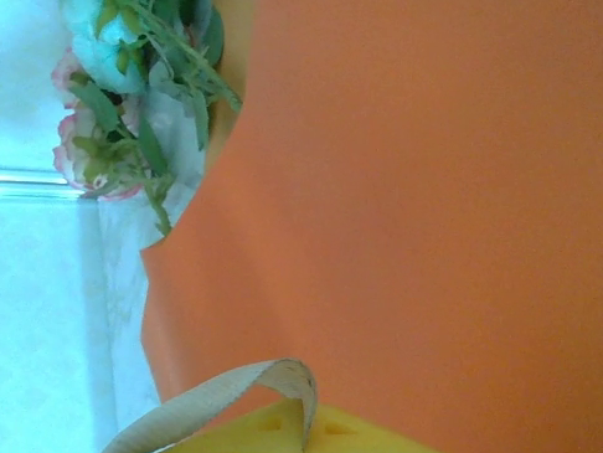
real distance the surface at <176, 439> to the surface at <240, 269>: 110 mm
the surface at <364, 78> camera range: 132 mm
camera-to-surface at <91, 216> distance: 698 mm
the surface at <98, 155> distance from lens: 379 mm
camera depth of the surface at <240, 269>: 186 mm
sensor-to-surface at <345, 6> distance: 132 mm
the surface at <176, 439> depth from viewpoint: 77 mm
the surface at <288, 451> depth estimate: 70 mm
